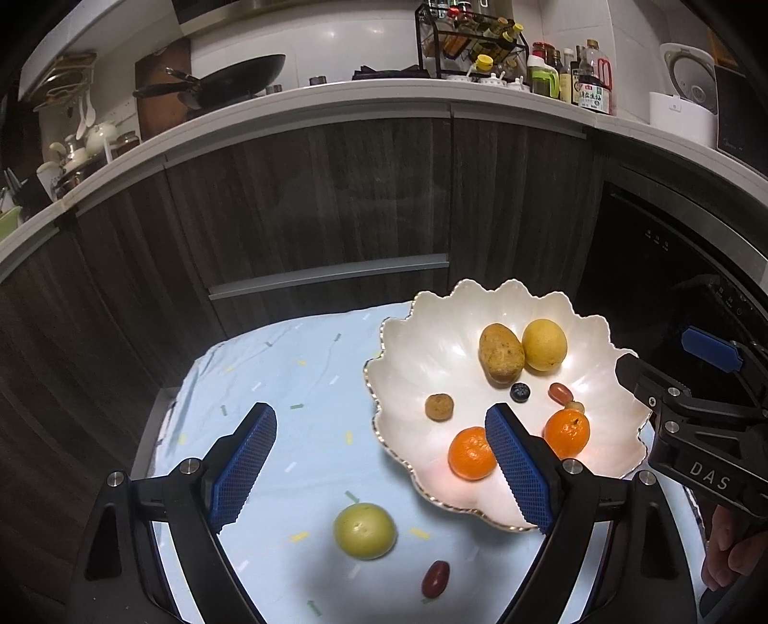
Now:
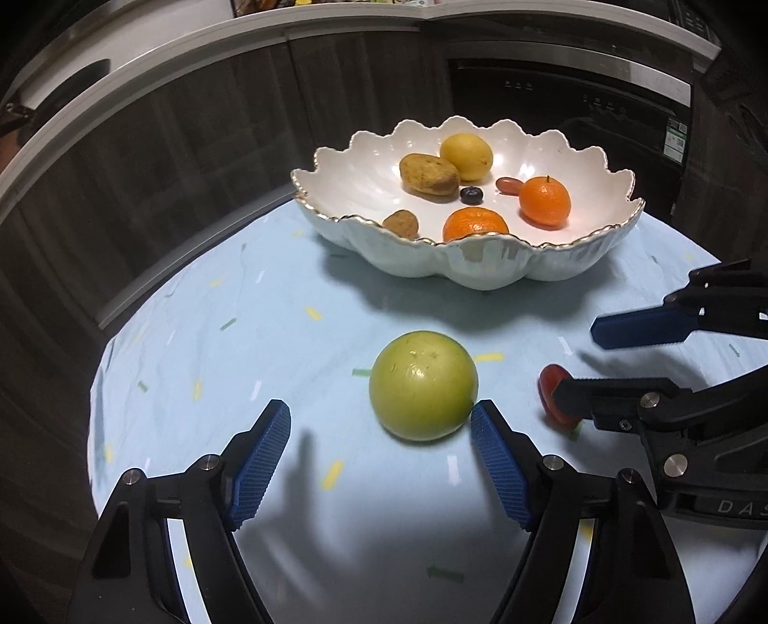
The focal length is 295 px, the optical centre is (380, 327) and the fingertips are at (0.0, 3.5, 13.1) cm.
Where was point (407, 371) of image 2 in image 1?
[350, 527]
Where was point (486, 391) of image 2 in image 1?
[400, 551]
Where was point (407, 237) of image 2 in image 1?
[436, 422]
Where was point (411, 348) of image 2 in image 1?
[360, 519]
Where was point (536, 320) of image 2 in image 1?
[467, 530]
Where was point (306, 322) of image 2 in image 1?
[340, 442]
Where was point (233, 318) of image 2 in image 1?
[301, 404]
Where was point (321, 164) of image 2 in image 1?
[416, 311]
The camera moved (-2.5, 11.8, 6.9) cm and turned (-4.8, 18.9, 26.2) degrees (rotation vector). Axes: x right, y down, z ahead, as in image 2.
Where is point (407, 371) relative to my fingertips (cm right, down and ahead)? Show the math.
Same point in image 1: (350, 527)
Lens distortion: too large to triangulate
Depth by eye ≈ 10.8 cm
Right of the camera = (x − centre x) × depth ÷ focal length = (407 − 380) × 10.8 ÷ 295 = 1.0 cm
Down from the camera = (y − centre y) × depth ÷ focal length = (371 − 327) × 10.8 ÷ 295 = 1.6 cm
Offset = (right, down, depth) − fingertips = (1.0, 1.6, 10.8) − (0.0, 3.5, 13.1) = (1.0, -1.9, -2.3) cm
Between the fingers? no
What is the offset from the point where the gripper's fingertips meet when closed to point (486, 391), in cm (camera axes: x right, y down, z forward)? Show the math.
Same point in image 1: (400, 551)
Lens distortion: too large to triangulate
Depth by eye ≈ 13.8 cm
Right of the camera ≈ 5.3 cm
Down from the camera ≈ 3.2 cm
Offset = (right, down, depth) − fingertips = (5.3, 3.2, 13.8) − (0.0, 3.5, 13.1) = (5.3, -0.3, 0.7) cm
Between the fingers? no
